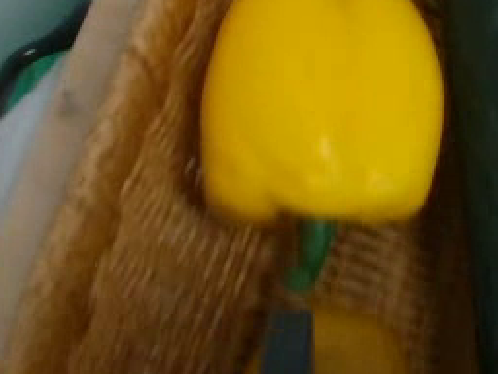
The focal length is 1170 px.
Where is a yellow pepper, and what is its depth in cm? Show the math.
Position in the image: (323, 82)
Edges: (205, 95), (442, 95)
Size in the image = 442 - 205 = 237 px
Real size: about 6.9 cm
Depth = focal length * real size / size in the image = 1170 * 6.9 / 237 = 34.1 cm
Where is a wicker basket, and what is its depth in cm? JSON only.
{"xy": [146, 306], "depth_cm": 35.9}
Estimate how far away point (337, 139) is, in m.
0.328
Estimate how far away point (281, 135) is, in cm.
32.7
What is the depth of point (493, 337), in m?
0.337
